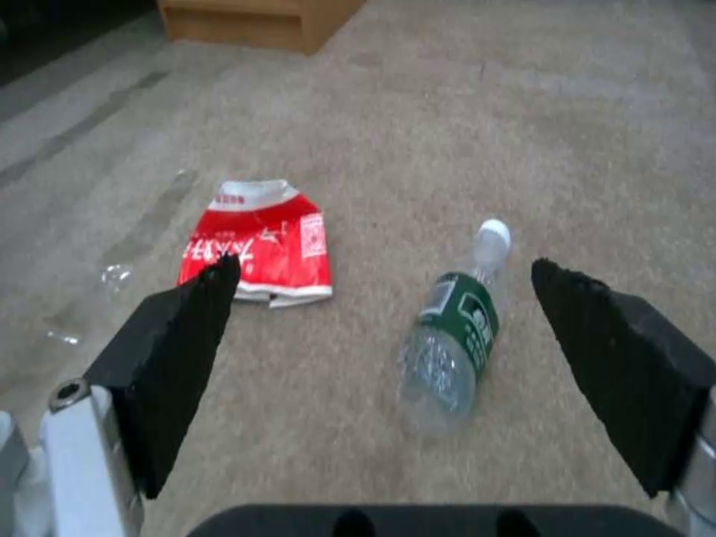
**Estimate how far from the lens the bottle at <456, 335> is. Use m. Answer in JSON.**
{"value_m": 0.253}

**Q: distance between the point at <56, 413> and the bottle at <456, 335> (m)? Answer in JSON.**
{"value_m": 0.226}

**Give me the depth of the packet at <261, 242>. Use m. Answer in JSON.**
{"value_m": 0.372}

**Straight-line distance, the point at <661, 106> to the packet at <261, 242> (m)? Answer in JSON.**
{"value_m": 0.573}

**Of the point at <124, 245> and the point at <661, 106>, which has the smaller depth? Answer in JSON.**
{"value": "point at <124, 245>"}

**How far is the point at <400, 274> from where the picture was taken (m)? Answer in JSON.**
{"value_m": 0.379}

